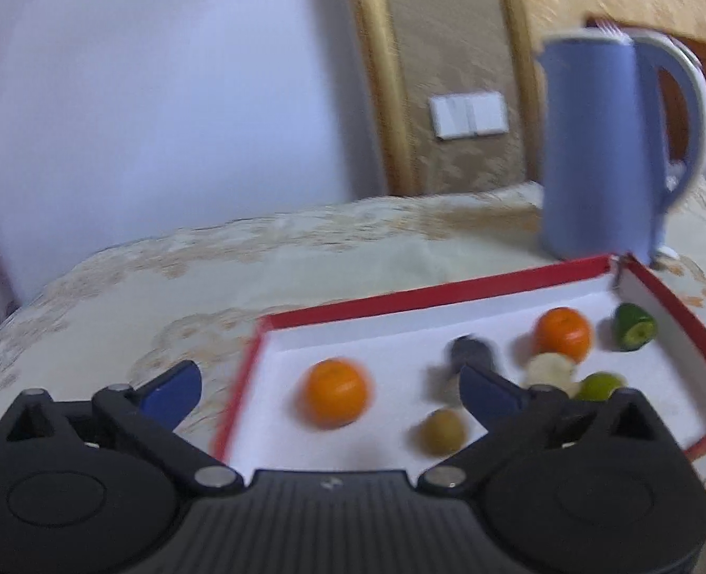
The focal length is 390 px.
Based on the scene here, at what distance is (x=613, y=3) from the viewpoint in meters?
0.709

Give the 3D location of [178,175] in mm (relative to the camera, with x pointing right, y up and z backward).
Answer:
(-430, 275, -874)

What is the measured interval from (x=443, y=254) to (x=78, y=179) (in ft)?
3.162

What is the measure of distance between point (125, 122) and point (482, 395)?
1011mm

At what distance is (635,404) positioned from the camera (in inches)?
2.92

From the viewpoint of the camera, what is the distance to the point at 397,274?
40.7 centimetres

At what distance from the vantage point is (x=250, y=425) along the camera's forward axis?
24.6cm

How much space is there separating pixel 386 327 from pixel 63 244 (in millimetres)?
1059

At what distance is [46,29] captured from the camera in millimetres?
630

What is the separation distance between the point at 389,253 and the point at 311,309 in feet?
0.555

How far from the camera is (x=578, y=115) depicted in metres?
0.293

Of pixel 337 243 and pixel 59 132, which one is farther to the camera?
pixel 59 132

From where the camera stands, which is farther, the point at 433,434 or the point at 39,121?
the point at 39,121

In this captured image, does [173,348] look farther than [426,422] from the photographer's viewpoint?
Yes

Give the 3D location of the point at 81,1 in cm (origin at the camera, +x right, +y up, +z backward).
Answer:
(-69.6, 73.5, -62.2)

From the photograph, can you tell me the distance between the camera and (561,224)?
360 mm

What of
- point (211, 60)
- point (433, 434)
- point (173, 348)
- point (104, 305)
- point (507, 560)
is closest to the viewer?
point (507, 560)

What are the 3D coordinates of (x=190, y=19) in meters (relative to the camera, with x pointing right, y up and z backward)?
(-0.377, 0.629, -0.709)

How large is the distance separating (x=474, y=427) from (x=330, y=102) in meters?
0.818

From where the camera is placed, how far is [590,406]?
0.266ft

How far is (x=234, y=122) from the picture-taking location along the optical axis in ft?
2.752

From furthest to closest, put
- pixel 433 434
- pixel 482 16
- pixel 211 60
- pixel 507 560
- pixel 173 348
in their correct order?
1. pixel 211 60
2. pixel 482 16
3. pixel 173 348
4. pixel 433 434
5. pixel 507 560

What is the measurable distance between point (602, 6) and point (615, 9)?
0.055 m
